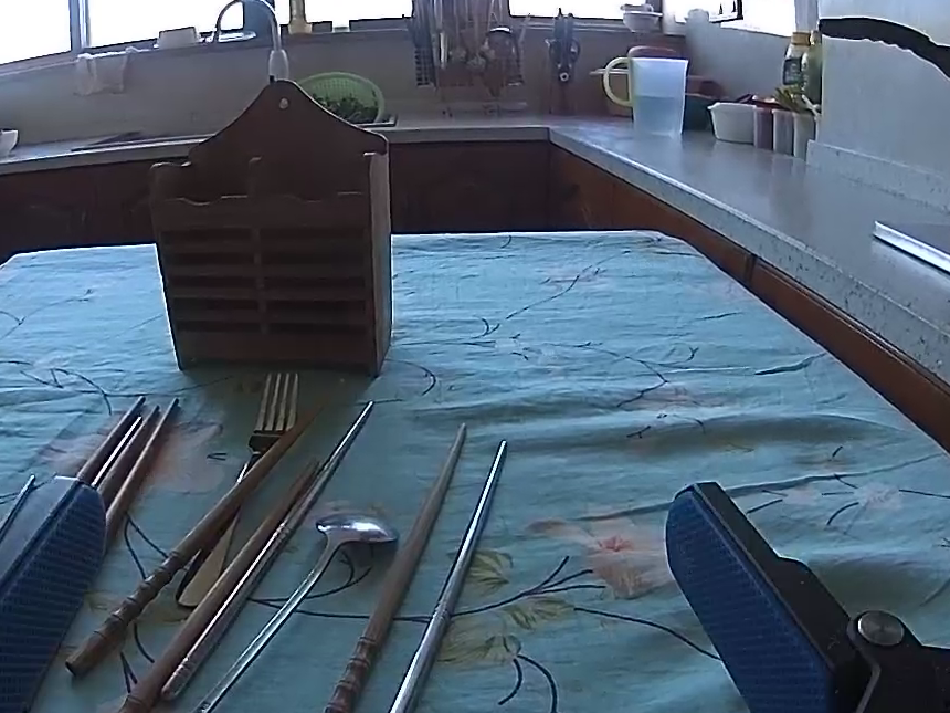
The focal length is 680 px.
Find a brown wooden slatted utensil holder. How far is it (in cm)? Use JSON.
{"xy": [271, 230], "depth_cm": 41.1}
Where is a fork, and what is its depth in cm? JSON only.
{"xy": [277, 409], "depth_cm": 38.6}
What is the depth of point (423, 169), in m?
1.49
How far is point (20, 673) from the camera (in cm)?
6.8
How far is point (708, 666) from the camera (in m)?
0.18
